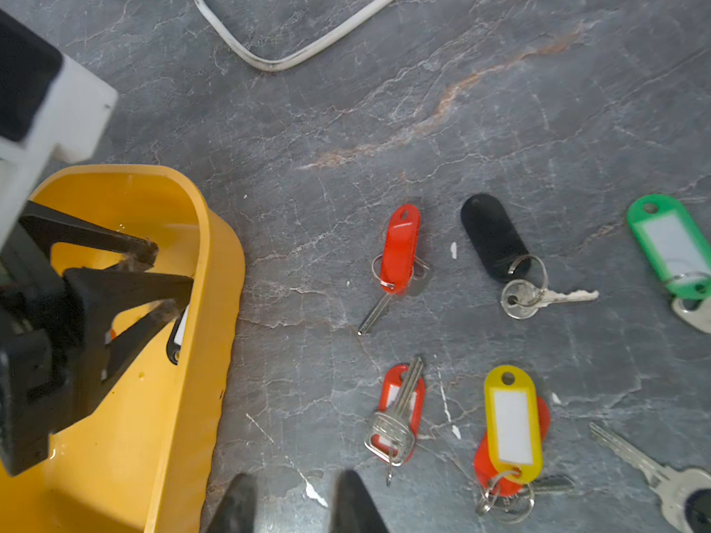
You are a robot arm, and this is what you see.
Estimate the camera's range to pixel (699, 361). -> Around 7.6 in.
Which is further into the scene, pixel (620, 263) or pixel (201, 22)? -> Pixel (201, 22).
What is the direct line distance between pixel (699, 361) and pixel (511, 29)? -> Around 7.4 in.
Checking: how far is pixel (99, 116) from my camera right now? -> Around 4.9 in.
